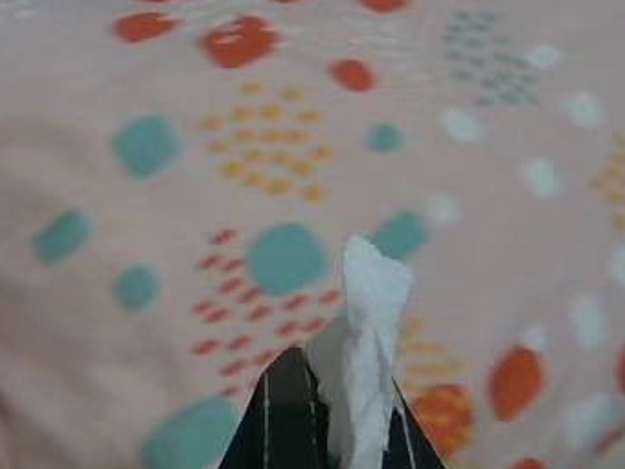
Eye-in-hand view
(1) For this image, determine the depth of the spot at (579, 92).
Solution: Roughly 361 mm.
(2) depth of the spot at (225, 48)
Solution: Roughly 319 mm.
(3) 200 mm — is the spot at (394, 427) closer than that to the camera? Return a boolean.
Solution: True
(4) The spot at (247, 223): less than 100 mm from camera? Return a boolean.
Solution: False
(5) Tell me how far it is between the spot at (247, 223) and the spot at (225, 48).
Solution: Roughly 87 mm.
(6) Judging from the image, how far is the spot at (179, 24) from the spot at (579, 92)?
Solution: Roughly 190 mm.
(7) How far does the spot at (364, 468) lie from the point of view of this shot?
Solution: Roughly 77 mm.
